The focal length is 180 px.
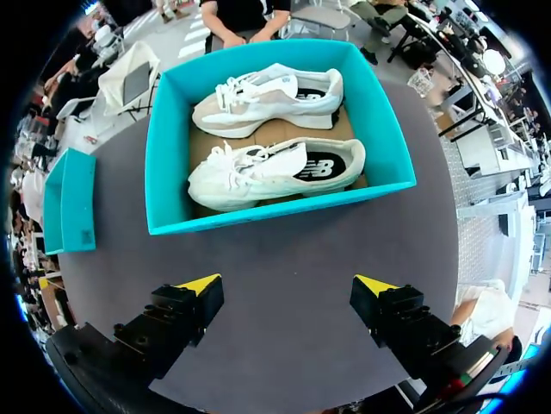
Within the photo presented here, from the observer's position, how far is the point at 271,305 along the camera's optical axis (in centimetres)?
32.6

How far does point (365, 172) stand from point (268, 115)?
8.58 inches

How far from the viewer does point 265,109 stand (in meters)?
0.265

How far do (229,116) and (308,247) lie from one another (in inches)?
10.93

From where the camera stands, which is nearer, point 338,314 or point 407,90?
point 338,314

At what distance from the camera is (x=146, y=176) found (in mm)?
192

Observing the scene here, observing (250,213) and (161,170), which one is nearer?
(250,213)

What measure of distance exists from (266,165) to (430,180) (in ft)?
1.367

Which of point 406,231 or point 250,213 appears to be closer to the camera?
point 250,213

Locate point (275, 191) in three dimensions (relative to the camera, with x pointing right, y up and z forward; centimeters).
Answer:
(-1.8, 2.9, 24.3)

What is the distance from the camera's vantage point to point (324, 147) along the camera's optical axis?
269 millimetres

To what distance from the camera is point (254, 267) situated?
1.078 feet

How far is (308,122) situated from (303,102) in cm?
6.9

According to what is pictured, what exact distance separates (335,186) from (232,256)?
0.740ft

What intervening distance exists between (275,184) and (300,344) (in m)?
0.342

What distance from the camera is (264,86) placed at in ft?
0.824

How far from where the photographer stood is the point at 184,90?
0.895ft

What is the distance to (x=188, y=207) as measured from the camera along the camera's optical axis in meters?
0.301

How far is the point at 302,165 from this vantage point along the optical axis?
0.724ft

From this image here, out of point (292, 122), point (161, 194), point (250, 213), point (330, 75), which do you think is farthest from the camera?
point (292, 122)

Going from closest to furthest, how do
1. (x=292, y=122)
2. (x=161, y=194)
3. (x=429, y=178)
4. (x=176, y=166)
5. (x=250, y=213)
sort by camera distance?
1. (x=250, y=213)
2. (x=161, y=194)
3. (x=176, y=166)
4. (x=292, y=122)
5. (x=429, y=178)

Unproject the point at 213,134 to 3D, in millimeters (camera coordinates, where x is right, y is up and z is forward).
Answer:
(-145, 151, 306)

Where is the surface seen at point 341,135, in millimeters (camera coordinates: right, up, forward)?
(111, 160, 345)
